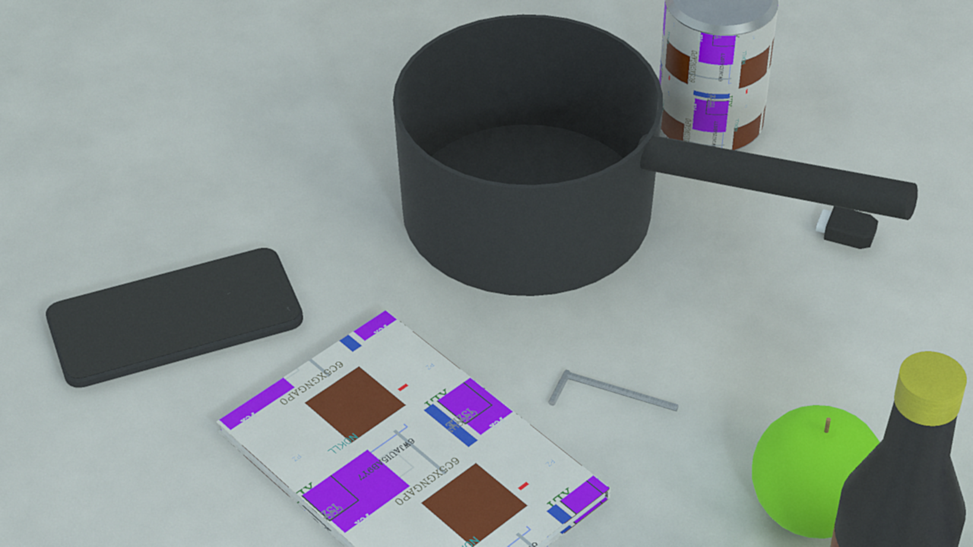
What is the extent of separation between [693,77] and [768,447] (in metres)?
0.308

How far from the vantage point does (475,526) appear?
1090 millimetres

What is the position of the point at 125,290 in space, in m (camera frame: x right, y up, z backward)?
(-0.227, -0.011, -1.225)

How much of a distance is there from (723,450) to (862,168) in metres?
0.272

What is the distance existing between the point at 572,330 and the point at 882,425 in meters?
0.198

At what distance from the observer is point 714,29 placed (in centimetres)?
124.8

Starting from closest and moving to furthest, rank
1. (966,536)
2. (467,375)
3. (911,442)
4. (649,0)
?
(911,442), (966,536), (467,375), (649,0)

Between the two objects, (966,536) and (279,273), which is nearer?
(966,536)

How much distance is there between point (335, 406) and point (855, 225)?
36.1 centimetres

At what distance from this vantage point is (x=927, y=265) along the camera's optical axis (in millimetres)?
1248

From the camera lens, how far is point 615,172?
1.177 m

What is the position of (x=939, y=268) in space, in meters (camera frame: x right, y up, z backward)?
(0.291, 0.003, -1.246)

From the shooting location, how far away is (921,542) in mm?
913

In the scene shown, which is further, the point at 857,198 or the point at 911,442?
the point at 857,198

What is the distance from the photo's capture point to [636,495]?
111.7 cm

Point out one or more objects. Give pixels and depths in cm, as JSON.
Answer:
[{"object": "hex key", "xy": [608, 388], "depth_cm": 117.1}, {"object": "book", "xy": [409, 450], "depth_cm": 113.0}]

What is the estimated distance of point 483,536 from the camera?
3.559 feet

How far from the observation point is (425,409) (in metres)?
1.152
